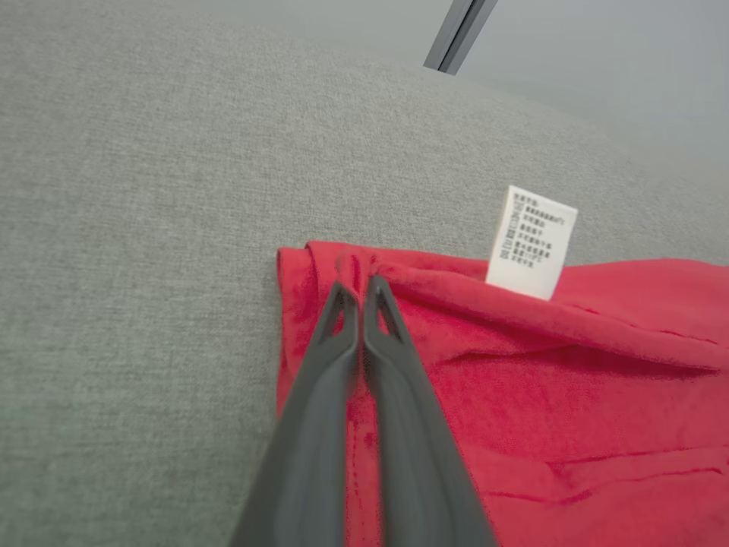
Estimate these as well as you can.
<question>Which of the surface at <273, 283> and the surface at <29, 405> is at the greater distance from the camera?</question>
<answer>the surface at <273, 283></answer>
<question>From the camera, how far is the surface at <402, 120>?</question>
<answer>23.6cm</answer>
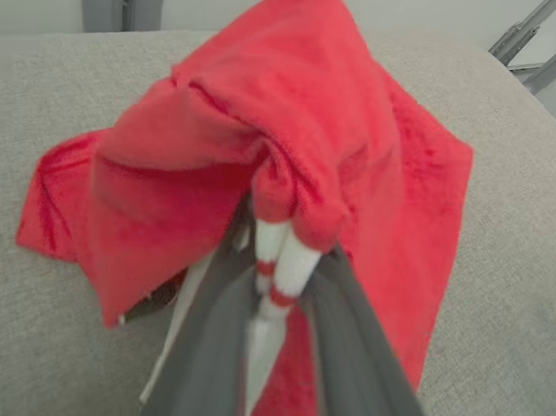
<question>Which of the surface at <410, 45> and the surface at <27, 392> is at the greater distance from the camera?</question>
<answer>the surface at <410, 45></answer>
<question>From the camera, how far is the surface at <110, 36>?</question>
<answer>28.8cm</answer>
